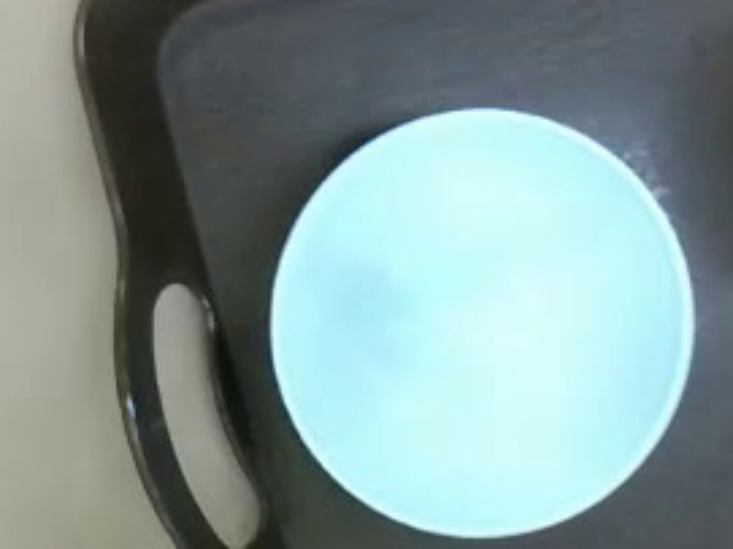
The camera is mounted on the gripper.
The point at (361, 182) further away than the point at (609, 507)? (yes/no)
Answer:
no
Is the point at (623, 361) nearer the camera than the point at (731, 301), or is it the reverse?
Answer:
point at (623, 361)
I'm wondering how far the blue bowl at (482, 363) is from the point at (250, 20). (Unit: m) Roughly is fine. Number only.
Answer:
0.13
how far between the point at (361, 182) and the point at (623, 361)
(Unit: m) Roughly is fine. Number only.
Answer:
0.09
How distant is the point at (504, 60) from the point at (731, 301) in m? Roughly is fine. Number only.
Answer:
0.11
what is distance of the point at (504, 60) to the camera
(Unit: m) Roughly is fine. Number only.
Answer:
0.31
